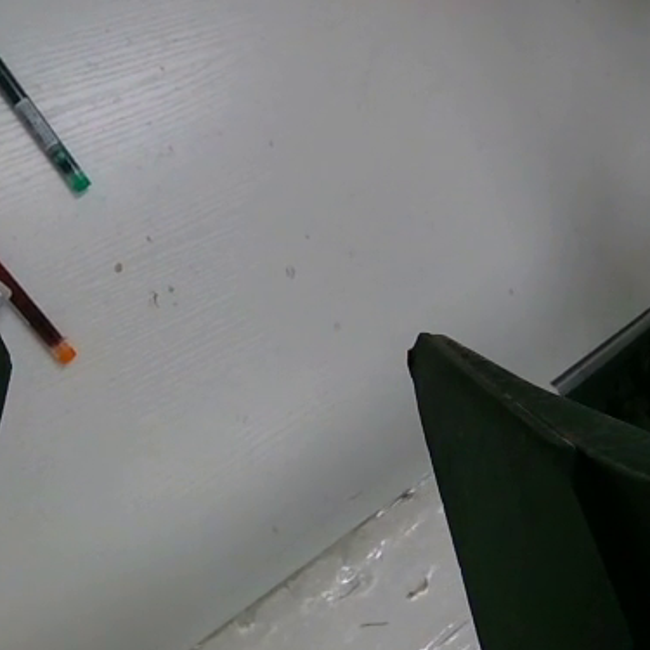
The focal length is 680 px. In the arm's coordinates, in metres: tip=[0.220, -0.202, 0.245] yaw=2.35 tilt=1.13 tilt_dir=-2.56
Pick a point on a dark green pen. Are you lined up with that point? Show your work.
Dark green pen: at (16, 108)
Where the gripper would land if lowered vertically: (63, 385)
Gap right in the image ≈ -0.033 m
Gap up in the image ≈ 0.150 m
Image right, in the arm's axes = (cos(yaw), sin(yaw)) = (cos(2.35), sin(2.35)) = (-0.703, 0.711)
Image up, in the arm's axes = (-sin(yaw), cos(yaw)) = (-0.711, -0.703)
Move = gap right · image right + gap up · image up = -0.033 · (-0.703, 0.711) + 0.150 · (-0.711, -0.703) = (-0.083, -0.129) m
Target = tip + move = (0.220, -0.202) + (-0.083, -0.129) = (0.137, -0.331) m
Distance to move = √((-0.083)² + (-0.129)²) = 0.153 m
Lined up (within 0.02 m)? 0.153 ≥ 0.02, so no
